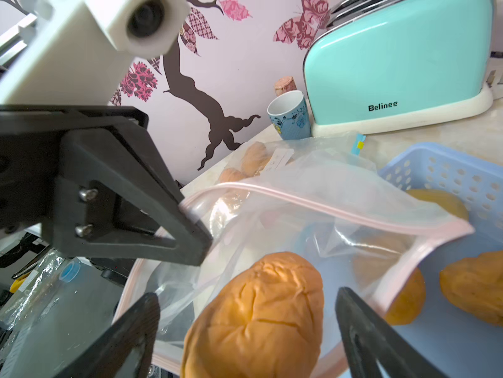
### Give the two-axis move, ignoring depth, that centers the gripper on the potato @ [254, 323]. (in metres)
0.002 to the right; 0.000 down

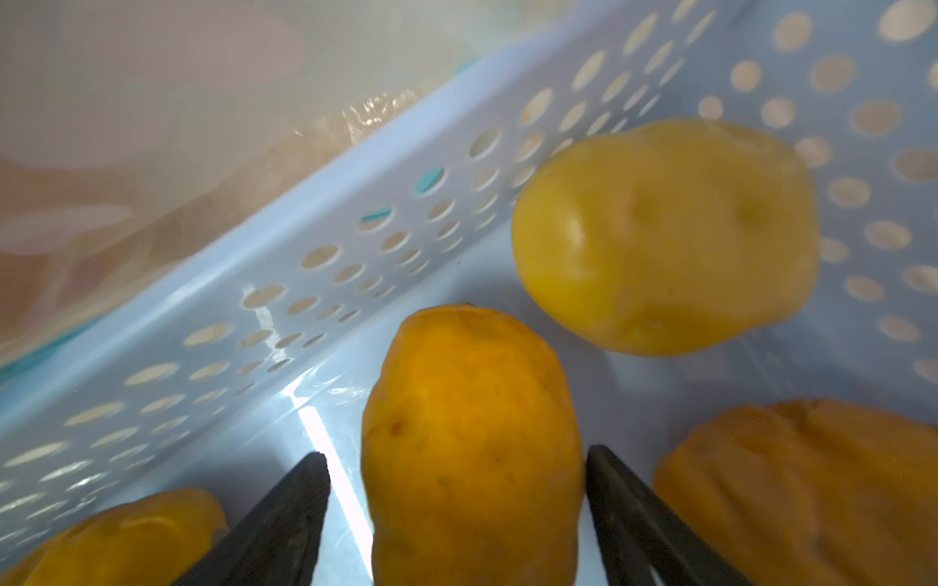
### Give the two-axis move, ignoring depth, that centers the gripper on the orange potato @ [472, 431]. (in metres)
0.003 to the right; 0.027 up

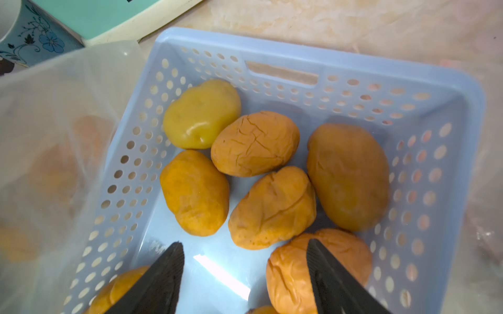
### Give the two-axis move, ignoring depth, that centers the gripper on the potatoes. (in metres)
0.008 to the right; 0.022 up

